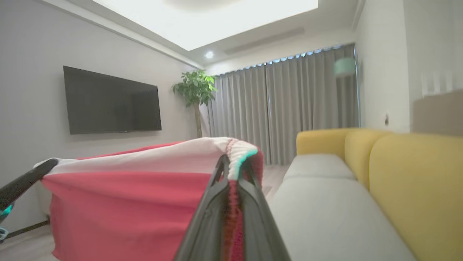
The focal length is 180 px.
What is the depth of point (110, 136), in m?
2.26
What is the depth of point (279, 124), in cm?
358.9
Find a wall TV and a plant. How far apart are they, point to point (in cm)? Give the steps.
Wall TV: at (112, 105), depth ≈ 222.2 cm
Plant: at (195, 91), depth ≈ 326.4 cm
Gap in the image plane ≈ 96.2 cm
Depth gap = 326.4 − 222.2 = 104.2 cm
Straight-line distance = √(gap in the image plane² + depth gap²) = √(96.2² + 104.2²) = 141.8 cm
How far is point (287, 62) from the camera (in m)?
3.43
